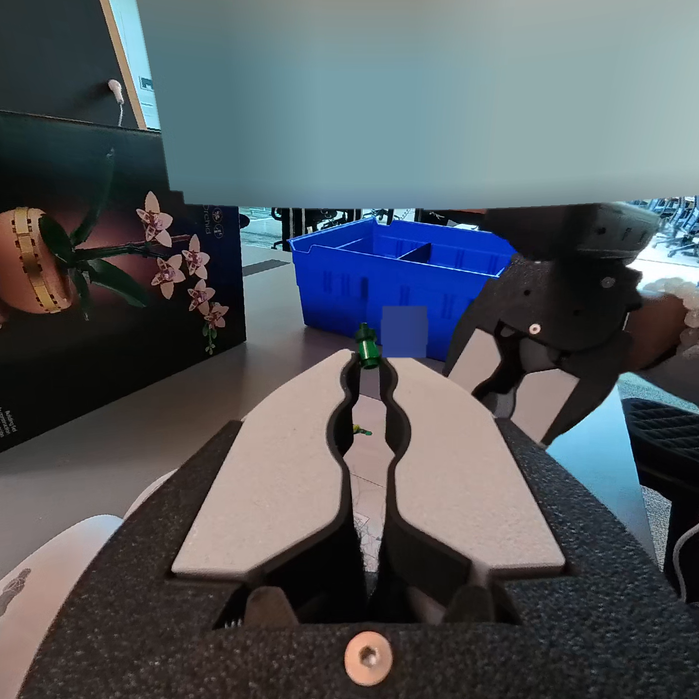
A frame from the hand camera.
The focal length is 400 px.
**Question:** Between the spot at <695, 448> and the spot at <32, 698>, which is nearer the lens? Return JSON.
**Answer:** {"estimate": "spot at <32, 698>"}

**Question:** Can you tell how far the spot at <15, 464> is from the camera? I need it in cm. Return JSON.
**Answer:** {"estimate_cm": 25.3}

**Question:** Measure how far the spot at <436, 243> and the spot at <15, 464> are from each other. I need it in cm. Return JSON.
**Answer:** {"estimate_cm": 51.0}

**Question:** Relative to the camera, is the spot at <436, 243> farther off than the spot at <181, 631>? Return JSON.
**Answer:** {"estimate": true}

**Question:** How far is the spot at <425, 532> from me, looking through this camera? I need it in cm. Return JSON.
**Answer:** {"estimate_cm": 6.6}

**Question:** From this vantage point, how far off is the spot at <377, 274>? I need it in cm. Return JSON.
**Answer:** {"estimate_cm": 41.4}

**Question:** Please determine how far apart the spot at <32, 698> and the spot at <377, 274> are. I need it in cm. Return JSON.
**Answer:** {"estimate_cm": 39.0}

